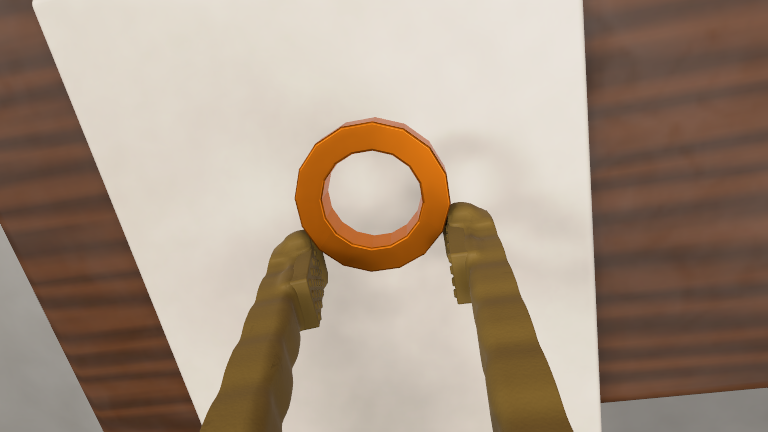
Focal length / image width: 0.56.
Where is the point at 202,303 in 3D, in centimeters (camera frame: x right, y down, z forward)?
(-11.8, 5.7, 28.4)

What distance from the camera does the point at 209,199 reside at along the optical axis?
0.260 meters

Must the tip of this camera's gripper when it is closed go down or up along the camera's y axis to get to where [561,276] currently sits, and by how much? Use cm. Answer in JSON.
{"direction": "down", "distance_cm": 2.3}

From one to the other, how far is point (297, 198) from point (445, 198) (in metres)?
0.054

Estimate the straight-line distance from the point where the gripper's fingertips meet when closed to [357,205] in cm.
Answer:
8.5

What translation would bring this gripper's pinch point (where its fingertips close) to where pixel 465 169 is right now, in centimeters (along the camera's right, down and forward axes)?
(4.5, -3.8, 6.9)

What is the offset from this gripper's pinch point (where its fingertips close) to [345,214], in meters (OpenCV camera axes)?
(-0.022, -0.014, 0.083)

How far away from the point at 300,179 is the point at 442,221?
54mm

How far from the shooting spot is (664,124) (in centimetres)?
23.8

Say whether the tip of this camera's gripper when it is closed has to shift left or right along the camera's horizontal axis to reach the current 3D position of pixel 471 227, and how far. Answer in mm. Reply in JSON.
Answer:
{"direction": "right", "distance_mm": 31}

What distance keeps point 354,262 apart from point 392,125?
53 mm

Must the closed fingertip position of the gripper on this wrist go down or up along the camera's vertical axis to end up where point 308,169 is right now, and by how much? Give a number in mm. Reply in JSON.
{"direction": "up", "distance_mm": 29}

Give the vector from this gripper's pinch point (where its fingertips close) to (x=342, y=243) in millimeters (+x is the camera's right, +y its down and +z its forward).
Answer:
(-16, -2, -8)

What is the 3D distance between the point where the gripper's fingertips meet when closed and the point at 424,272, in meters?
0.097

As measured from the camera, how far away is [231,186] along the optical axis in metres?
0.256

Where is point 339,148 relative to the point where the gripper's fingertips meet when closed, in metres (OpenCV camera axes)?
(-0.015, -0.036, -0.020)

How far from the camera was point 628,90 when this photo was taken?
234 mm

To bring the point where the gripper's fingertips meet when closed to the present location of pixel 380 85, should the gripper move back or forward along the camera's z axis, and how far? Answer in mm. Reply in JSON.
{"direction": "forward", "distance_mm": 58}

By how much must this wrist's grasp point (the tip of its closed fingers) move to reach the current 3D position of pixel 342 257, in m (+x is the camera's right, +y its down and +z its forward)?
(-0.016, 0.003, -0.006)

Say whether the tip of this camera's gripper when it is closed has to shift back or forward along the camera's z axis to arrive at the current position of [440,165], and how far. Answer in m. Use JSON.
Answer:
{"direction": "back", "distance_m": 0.020}
